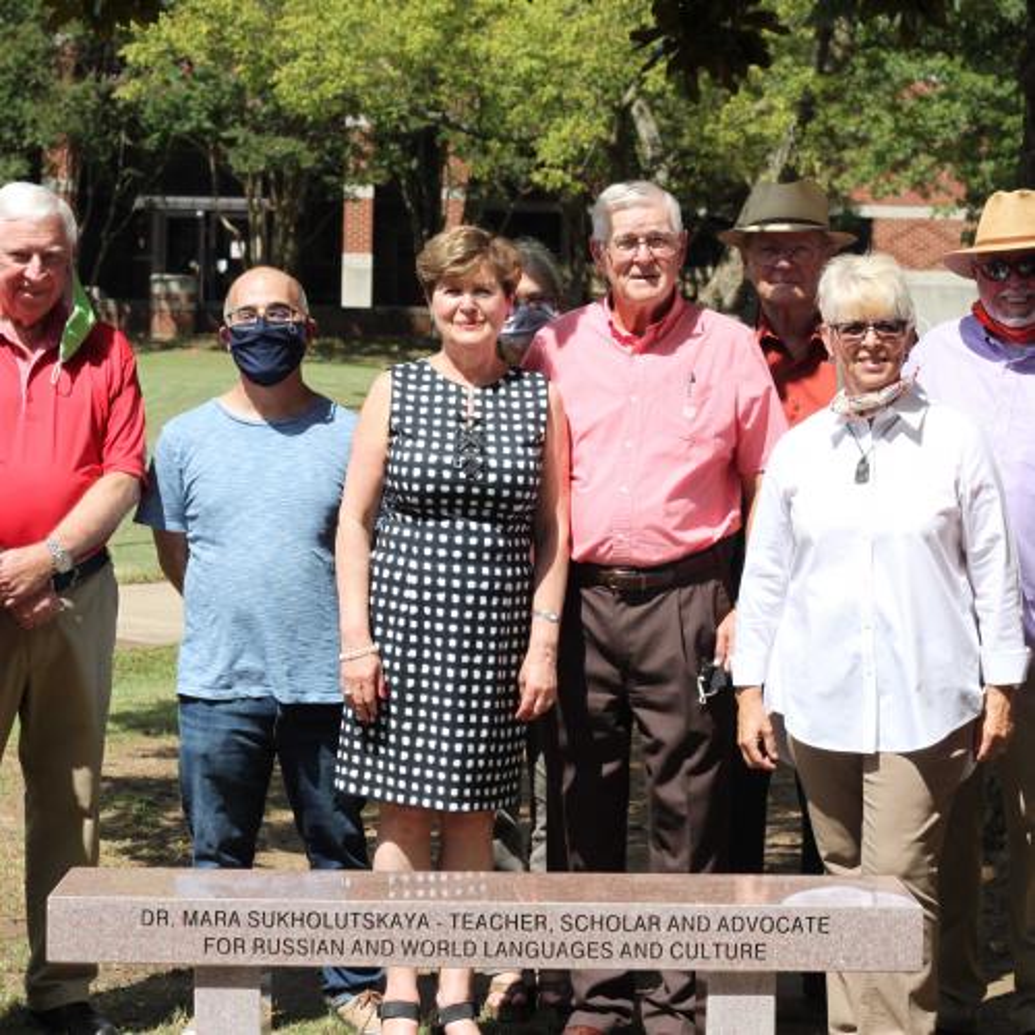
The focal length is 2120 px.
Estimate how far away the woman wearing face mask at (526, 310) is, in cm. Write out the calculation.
Opposite edges: (534, 239), (515, 367)
True span: about 40.0 cm
Span in the image = sqrt((534 - 515)^2 + (367 - 239)^2) = 129 px
Depth = focal length * true span / span in the image = 2120 * 40.0 / 129 = 657.4 cm
